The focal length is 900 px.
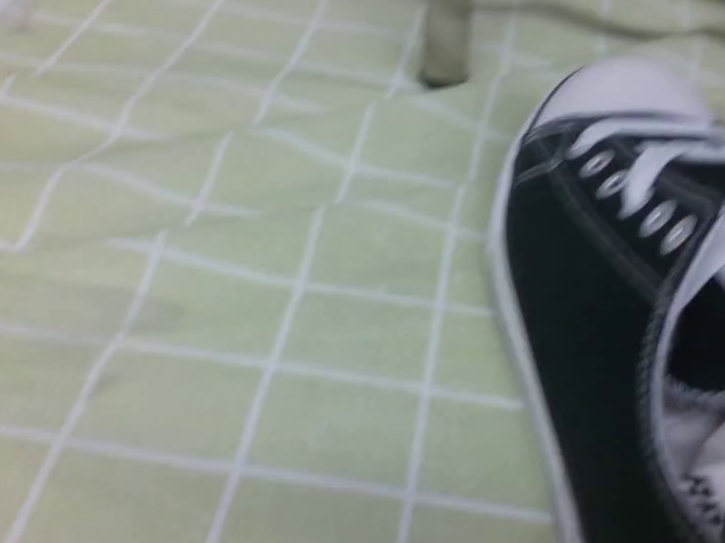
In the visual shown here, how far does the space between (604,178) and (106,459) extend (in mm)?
165

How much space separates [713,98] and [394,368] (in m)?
0.236

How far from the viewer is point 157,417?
269mm

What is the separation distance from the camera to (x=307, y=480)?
255 mm

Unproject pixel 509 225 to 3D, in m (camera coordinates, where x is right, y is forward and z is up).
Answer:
(0.050, 0.303, 0.015)

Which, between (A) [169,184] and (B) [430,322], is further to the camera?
(A) [169,184]

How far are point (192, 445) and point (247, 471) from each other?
0.72 inches

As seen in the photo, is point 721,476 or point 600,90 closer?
point 721,476

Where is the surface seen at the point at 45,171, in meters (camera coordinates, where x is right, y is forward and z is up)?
(-0.116, 0.347, 0.036)

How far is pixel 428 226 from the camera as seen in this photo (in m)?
0.338

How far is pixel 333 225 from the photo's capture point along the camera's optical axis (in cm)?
33.5

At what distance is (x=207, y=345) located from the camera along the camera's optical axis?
0.291 metres

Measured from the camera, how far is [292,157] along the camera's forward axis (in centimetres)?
36.5

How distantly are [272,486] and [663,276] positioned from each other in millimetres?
120

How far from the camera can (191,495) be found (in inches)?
9.85

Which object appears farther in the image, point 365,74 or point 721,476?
point 365,74

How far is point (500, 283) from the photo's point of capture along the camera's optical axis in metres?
0.312

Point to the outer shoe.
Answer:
(587,335)
